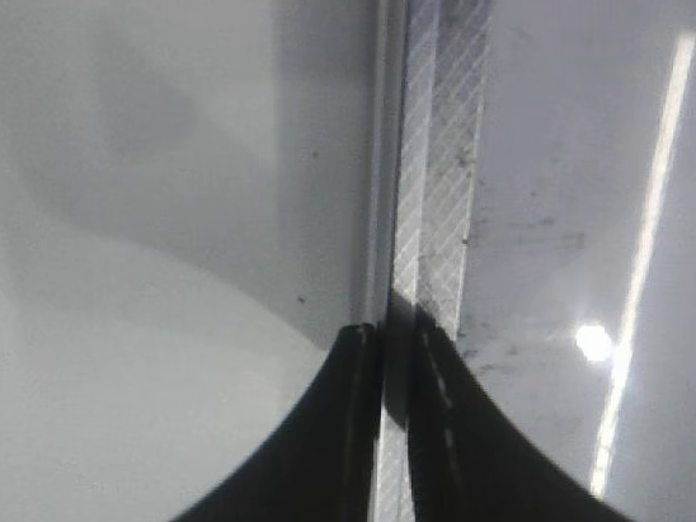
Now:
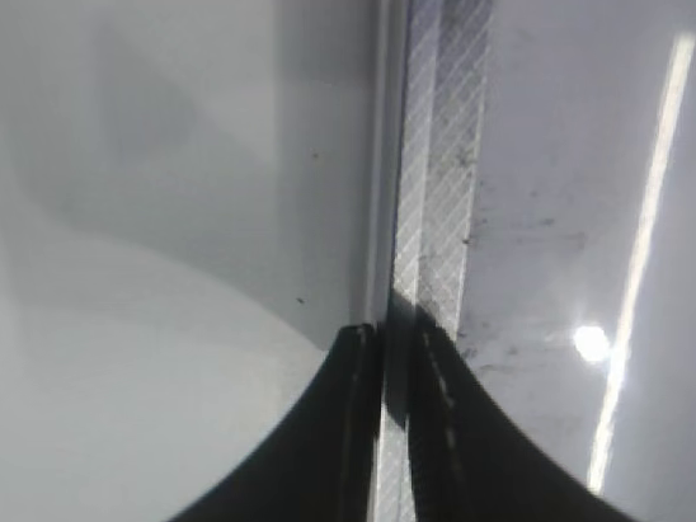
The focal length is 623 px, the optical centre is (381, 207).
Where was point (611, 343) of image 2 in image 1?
[613, 342]
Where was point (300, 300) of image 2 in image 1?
[300, 299]
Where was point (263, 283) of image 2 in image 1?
[263, 283]
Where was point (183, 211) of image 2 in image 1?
[183, 210]
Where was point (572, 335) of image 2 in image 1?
[573, 335]
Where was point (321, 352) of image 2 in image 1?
[322, 352]
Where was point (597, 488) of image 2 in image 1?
[599, 488]
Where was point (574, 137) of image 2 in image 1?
[573, 135]
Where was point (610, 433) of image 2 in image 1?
[612, 433]
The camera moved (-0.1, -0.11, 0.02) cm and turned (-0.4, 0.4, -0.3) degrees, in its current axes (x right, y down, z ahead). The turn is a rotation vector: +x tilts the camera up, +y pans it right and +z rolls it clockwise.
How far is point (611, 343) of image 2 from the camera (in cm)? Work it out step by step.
Match in image 1: (613, 342)
Lens distortion: small
With the camera's turn undone = (613, 342) rotated by (0.4, -0.4, 0.3) degrees = (607, 338)
Disparity in y = 338 − 343 = -5 px, too small to triangulate
Depth ≈ 14.3 cm
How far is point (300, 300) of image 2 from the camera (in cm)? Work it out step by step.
Match in image 1: (300, 299)
Lens distortion: small
With the camera's turn undone = (300, 299) rotated by (0.4, -0.4, 0.3) degrees = (295, 294)
Disparity in y = 294 − 300 = -6 px, too small to triangulate
Depth ≈ 12.7 cm
